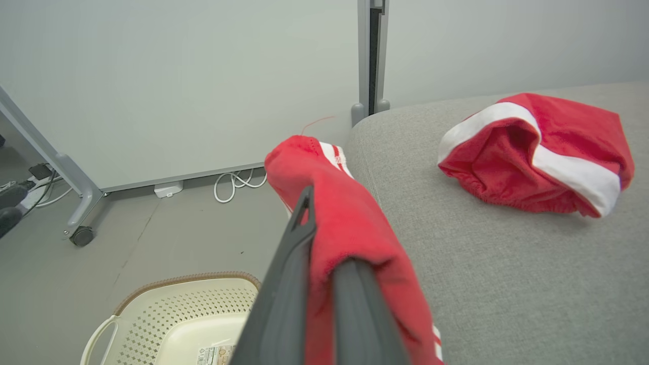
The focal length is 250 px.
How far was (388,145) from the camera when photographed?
394 mm

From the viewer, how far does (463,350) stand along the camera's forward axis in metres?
0.191

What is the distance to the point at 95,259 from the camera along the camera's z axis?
72.4 cm

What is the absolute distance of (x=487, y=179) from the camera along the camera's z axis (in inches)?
9.77

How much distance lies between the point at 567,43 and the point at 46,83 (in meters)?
1.444

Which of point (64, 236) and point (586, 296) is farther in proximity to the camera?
point (64, 236)

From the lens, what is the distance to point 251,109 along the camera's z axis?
2.383ft

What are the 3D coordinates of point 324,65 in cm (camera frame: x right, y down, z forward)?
(0.7, -31.1, 66.7)

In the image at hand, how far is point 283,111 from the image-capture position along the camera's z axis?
742mm

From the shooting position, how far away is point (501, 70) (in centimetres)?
71.5

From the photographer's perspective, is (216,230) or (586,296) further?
(216,230)

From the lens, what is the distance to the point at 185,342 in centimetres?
52.3

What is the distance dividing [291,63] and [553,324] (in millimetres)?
687

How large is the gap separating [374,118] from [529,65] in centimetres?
60.9

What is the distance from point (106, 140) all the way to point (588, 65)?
1.517m

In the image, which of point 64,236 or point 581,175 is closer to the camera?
point 581,175

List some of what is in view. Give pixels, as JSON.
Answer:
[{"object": "paper label", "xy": [215, 354]}]

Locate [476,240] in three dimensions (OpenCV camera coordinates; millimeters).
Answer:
(156, 60, 245)
